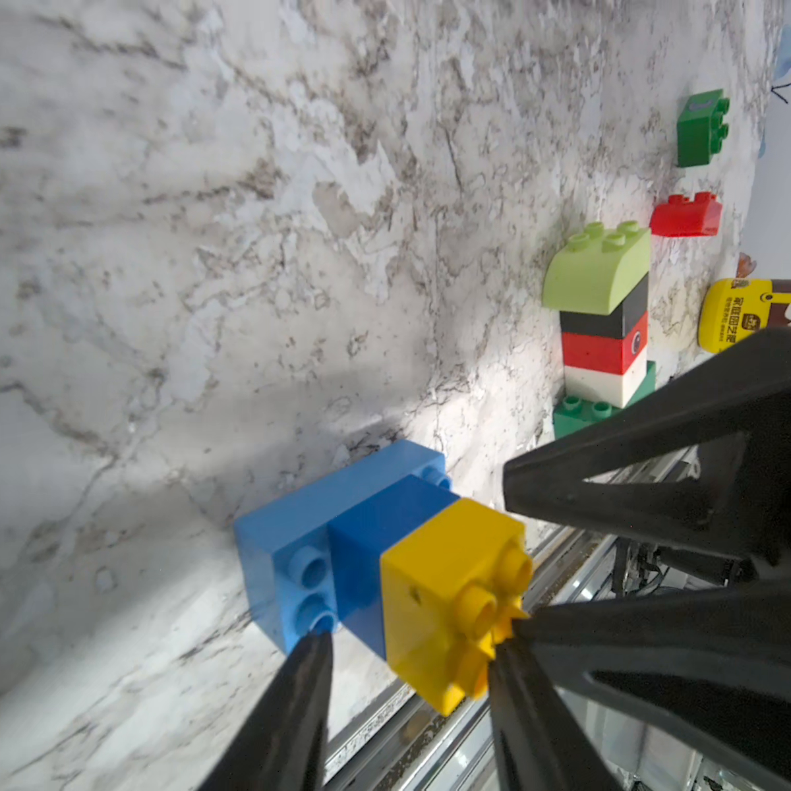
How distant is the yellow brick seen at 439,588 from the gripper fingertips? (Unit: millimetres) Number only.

21

